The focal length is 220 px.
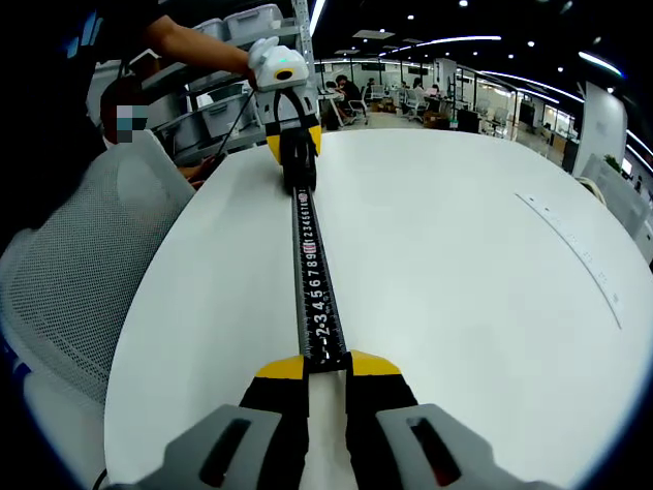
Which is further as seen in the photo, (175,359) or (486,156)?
(486,156)

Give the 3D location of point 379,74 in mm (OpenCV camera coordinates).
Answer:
(1394, -4577, 4418)

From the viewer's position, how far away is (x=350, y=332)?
140 millimetres

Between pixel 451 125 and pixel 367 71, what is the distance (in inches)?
110.08

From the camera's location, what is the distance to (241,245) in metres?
0.23

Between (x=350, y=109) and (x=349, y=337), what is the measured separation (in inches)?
178.52

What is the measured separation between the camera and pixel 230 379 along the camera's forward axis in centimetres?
11.7

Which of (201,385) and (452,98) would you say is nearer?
(201,385)

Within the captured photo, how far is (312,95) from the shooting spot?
0.29 m

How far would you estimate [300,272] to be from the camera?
0.551 ft

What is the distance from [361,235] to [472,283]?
11.7 cm

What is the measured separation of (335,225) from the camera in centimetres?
23.2

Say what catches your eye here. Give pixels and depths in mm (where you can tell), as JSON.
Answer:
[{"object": "white power strip", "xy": [573, 244]}, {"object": "case", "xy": [297, 154], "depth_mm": 268}, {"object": "mesh chair", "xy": [69, 286]}]

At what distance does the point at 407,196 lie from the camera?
26.5cm

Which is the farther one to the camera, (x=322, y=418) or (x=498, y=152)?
(x=498, y=152)

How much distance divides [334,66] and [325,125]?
8.103 feet

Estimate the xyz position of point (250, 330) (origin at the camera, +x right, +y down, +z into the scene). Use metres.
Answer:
(-0.057, 0.063, 0.147)

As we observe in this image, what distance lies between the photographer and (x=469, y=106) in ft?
11.95
